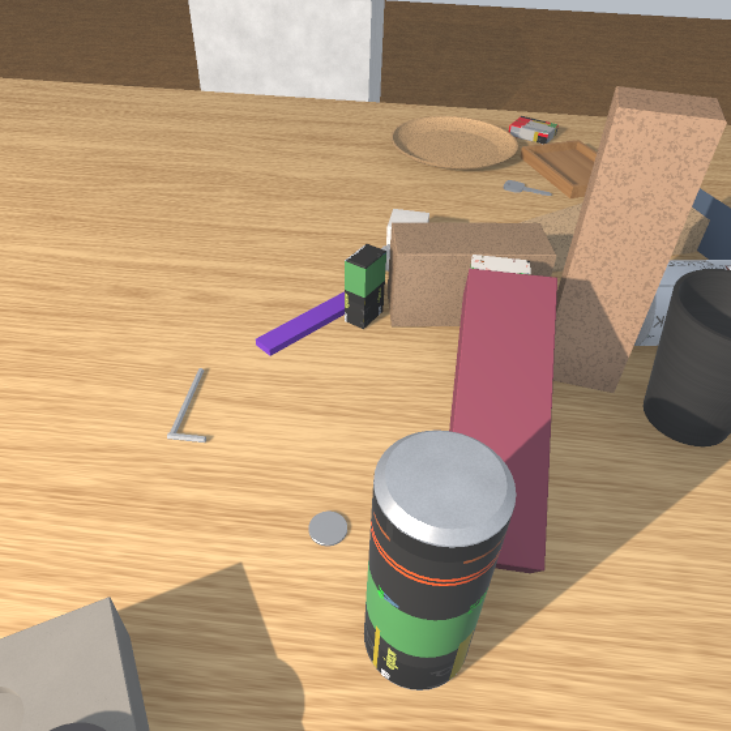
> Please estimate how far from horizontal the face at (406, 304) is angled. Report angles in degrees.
90 deg.
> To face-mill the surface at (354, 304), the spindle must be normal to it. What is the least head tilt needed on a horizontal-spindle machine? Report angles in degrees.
0 deg.
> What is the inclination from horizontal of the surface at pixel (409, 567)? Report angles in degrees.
90 deg.
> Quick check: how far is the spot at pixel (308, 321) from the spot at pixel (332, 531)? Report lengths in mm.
193 mm.
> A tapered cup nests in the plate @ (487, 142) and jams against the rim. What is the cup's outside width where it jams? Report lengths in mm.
151 mm.
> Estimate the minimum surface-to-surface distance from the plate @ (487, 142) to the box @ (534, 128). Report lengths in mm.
17 mm.
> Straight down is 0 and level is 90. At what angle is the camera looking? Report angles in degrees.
48 deg.
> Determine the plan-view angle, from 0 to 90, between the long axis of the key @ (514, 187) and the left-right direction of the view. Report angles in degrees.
25 deg.
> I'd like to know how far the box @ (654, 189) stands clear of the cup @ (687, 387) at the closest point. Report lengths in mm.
9 mm.
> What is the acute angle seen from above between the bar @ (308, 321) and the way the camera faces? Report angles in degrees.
44 deg.
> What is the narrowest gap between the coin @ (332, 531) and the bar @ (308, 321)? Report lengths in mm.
150 mm.
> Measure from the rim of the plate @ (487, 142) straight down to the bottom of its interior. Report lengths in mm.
11 mm.
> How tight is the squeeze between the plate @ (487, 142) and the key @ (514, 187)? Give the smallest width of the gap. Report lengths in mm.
25 mm.
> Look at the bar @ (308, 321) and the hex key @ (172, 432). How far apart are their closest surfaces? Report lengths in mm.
47 mm.
